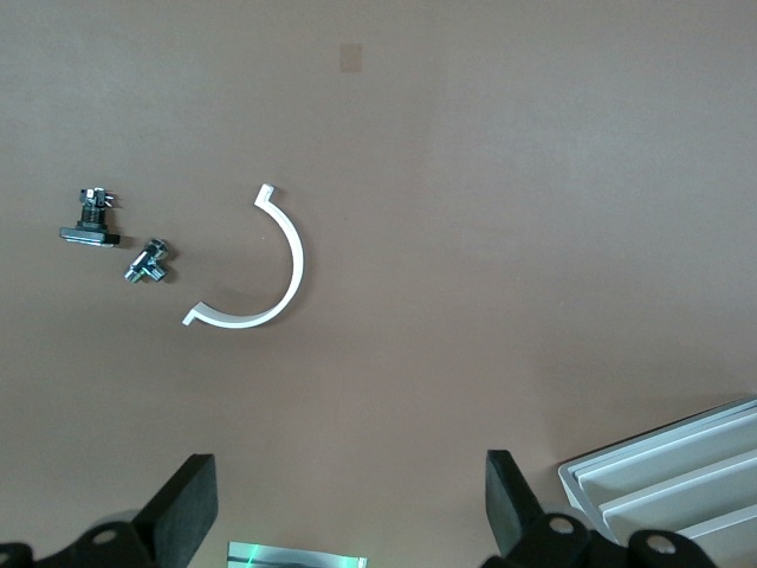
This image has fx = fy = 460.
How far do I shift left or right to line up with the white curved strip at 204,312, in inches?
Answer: Left 8.1 inches.
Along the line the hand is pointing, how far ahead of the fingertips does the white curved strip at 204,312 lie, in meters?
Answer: Approximately 0.388 meters.
